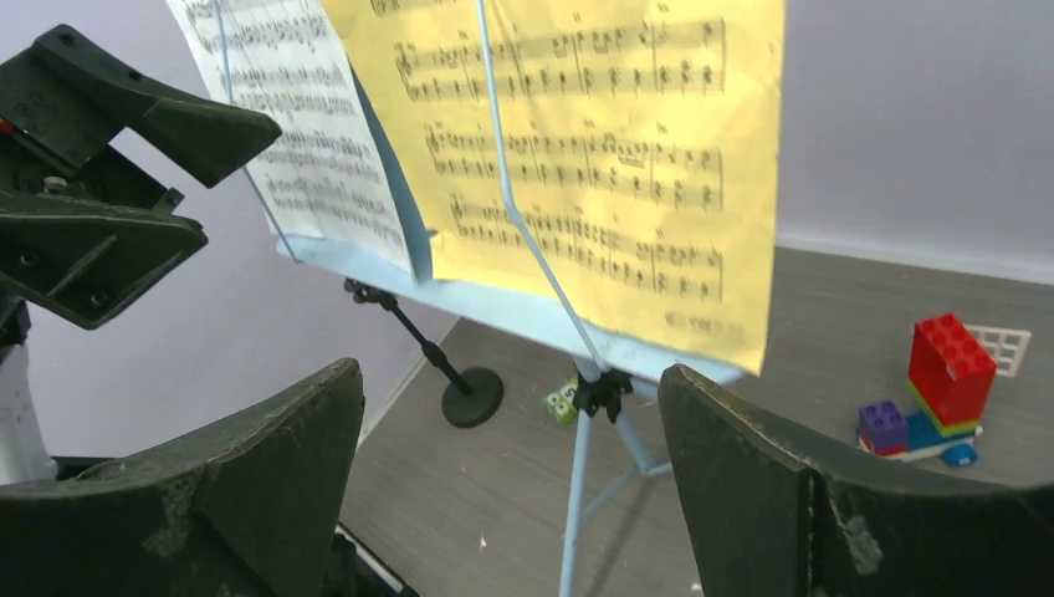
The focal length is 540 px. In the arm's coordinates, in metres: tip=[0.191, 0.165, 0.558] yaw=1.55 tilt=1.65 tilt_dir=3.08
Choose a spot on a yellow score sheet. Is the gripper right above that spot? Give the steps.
Yellow score sheet: pixel (638, 81)
Where the gripper would land: below the image
Offset right in the image ≈ 0.057 m
Offset up in the image ≈ 0.094 m
Image right, in the arm's axes = (cos(yaw), sin(yaw)) = (cos(1.55), sin(1.55)) = (0.021, 1.000)
Image up, in the arm's axes = (-sin(yaw), cos(yaw)) = (-1.000, 0.021)
Move = offset right * image right + offset up * image up = 0.057 * (0.021, 1.000) + 0.094 * (-1.000, 0.021) = (-0.093, 0.059) m
Goal = tip + move = (0.191, 0.165) + (-0.093, 0.059) = (0.098, 0.224) m
Length of the move = sqrt((-0.093)^2 + 0.059^2) = 0.110 m
Lined up (within 0.02 m)? 0.110 >= 0.02, so no
